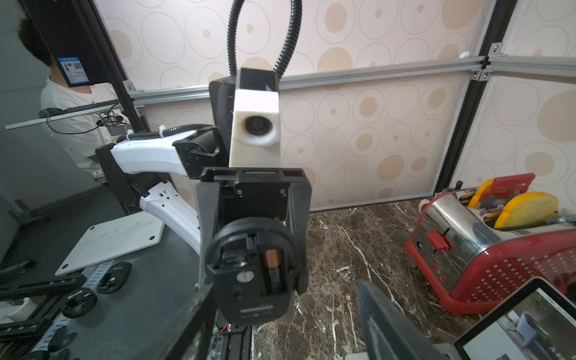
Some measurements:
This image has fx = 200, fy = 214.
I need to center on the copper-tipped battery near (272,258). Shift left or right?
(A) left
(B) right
A
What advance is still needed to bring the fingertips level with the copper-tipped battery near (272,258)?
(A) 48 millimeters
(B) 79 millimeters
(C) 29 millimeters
C
